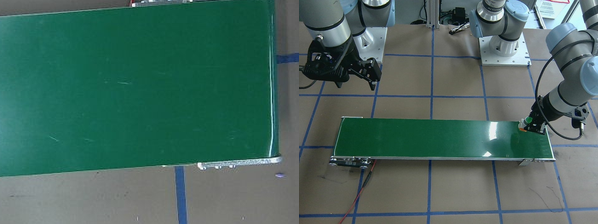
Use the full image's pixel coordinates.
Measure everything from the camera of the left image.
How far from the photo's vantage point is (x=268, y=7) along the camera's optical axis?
36.3cm

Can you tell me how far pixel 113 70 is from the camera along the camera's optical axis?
0.362m

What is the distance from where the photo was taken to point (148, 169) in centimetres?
45.1

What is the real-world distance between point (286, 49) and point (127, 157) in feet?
0.706

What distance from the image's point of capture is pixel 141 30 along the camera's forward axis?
358 mm

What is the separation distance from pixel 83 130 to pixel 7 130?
0.071 m

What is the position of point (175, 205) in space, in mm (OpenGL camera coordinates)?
(30, -108, -459)

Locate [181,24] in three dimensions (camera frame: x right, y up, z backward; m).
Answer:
(0.029, 0.080, -0.360)

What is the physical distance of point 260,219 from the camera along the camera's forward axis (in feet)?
1.537

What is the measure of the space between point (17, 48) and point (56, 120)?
76 millimetres

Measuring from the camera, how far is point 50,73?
1.181 feet

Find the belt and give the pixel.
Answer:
[66, 96]

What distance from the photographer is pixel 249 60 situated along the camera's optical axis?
370mm

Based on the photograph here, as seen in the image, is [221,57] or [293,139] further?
[293,139]

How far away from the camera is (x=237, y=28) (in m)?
0.364

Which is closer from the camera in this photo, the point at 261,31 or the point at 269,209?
the point at 261,31

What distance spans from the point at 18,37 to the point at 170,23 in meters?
0.139

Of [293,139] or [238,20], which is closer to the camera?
[238,20]
